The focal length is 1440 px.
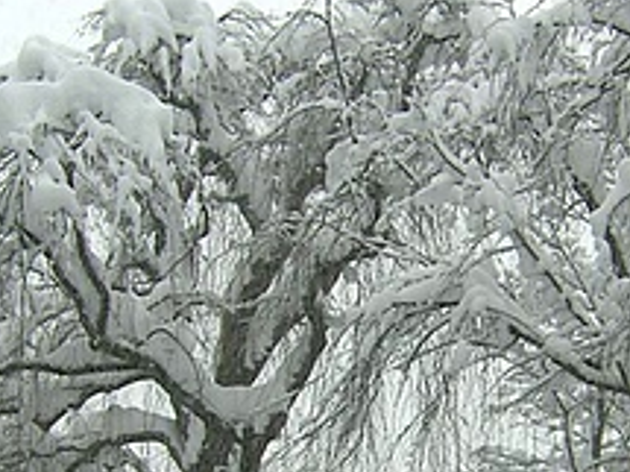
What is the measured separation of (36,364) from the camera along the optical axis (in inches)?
486

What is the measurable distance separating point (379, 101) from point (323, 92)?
2.31 feet

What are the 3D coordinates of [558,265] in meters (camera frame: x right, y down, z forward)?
(1.81, 0.22, 10.64)

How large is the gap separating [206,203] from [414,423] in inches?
179

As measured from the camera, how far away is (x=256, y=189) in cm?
1405

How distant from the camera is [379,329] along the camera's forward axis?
10.2 meters

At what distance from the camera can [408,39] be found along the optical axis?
46.8ft

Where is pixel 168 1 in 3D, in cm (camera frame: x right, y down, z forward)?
(-145, -233, 1456)

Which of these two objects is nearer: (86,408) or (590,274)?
(590,274)

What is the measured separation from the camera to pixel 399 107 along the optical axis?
13832mm

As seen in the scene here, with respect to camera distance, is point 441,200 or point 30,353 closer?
point 441,200

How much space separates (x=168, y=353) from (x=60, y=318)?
1493 millimetres

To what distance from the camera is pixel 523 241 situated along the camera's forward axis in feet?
32.8

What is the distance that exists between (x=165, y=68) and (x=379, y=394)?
4.71 m

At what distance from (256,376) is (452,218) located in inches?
99.3

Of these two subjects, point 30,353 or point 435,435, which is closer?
point 435,435

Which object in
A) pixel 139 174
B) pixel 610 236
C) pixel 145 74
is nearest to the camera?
pixel 610 236

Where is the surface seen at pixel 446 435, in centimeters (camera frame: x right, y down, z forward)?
(96, 145, 1042)

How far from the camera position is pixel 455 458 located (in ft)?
34.1

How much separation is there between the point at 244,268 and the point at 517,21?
11.9ft

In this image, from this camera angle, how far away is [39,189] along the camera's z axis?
37.2 ft

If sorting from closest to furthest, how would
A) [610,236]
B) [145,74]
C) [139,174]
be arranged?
[610,236] → [139,174] → [145,74]

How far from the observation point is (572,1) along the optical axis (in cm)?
1134
